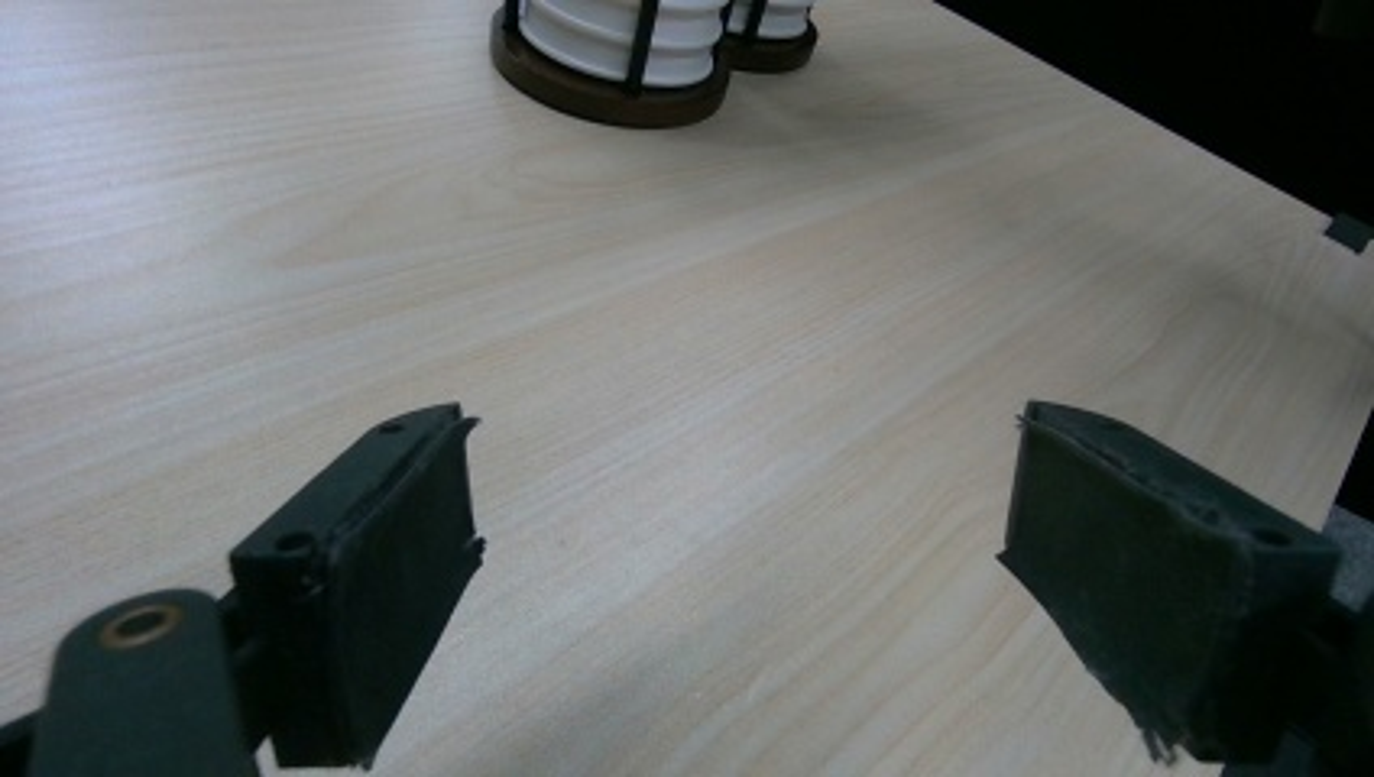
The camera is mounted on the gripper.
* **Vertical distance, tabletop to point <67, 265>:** 0.000 metres
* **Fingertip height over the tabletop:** 0.055 metres
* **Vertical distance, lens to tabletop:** 0.138 metres
